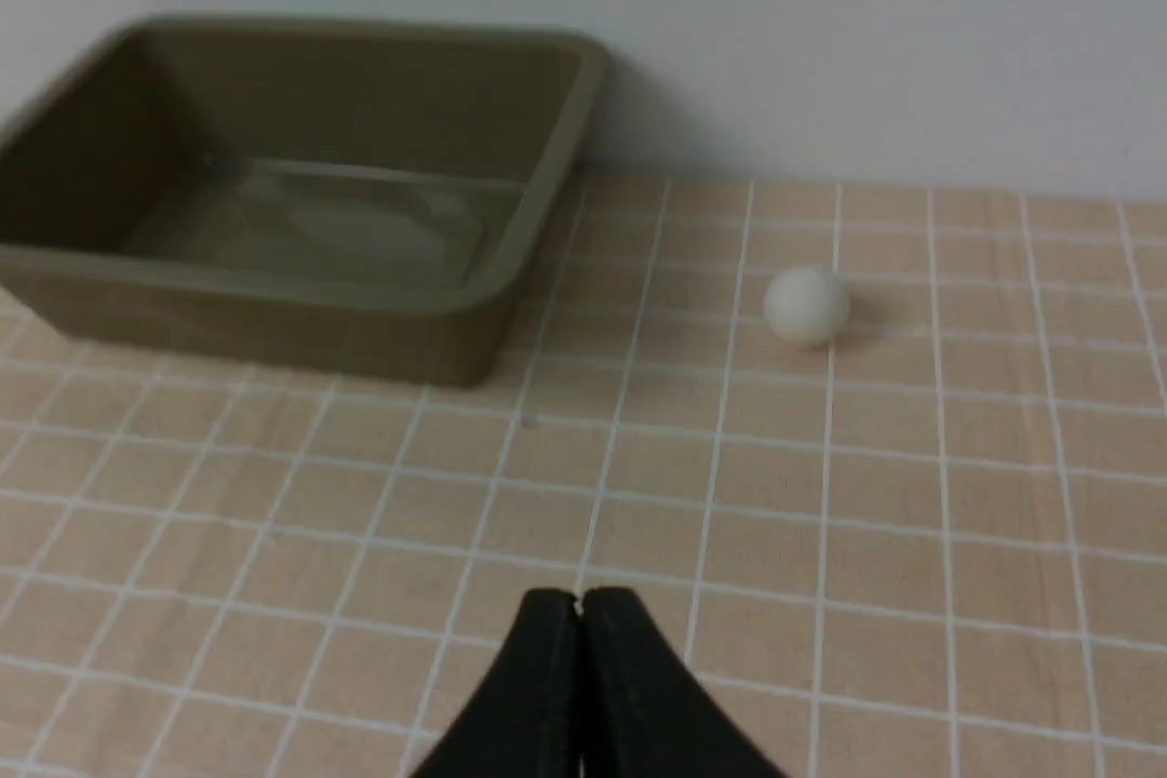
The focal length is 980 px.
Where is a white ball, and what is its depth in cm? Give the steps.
Location: (808, 298)
Edge pixels: (767, 293), (846, 320)
Size in pixels = sqrt((846 - 767)**2 + (320 - 293)**2) = 83 px
Actual size ~ 3.9 cm
Distance from the camera = focal length * actual size / size in pixels = 980 * 3.9 / 83 = 46.0 cm
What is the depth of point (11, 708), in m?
0.391
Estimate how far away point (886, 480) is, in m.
0.425
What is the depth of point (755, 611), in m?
0.390
